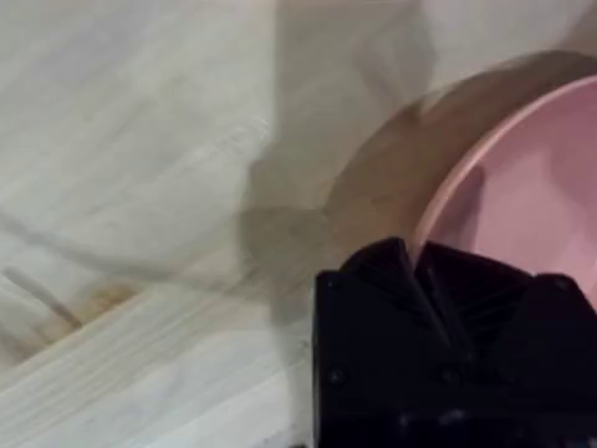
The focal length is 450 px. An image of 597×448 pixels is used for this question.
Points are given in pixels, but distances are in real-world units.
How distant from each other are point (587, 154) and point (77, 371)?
0.940 feet

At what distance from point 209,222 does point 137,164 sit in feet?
0.140

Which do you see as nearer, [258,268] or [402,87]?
[402,87]

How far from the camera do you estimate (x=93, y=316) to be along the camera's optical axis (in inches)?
9.31

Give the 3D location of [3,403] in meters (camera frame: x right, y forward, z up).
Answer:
(-0.162, 0.250, -0.099)

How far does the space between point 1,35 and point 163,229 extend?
3.95 inches

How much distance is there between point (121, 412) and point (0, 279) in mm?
104

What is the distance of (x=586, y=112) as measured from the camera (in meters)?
0.207

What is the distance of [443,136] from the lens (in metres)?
0.225

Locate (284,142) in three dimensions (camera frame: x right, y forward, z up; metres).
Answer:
(-0.007, 0.213, 0.038)

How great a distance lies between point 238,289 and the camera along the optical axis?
0.244 meters

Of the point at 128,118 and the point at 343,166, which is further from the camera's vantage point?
the point at 343,166

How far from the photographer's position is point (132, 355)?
0.251 metres

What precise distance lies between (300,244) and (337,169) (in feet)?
0.145

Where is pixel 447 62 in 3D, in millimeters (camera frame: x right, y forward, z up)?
(69, 210, 75)

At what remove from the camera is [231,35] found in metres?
0.190

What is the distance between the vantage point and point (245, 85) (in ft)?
0.654

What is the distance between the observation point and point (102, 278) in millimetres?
228

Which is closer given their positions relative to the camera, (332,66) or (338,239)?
(332,66)

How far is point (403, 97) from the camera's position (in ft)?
0.699

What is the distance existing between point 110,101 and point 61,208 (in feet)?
0.182
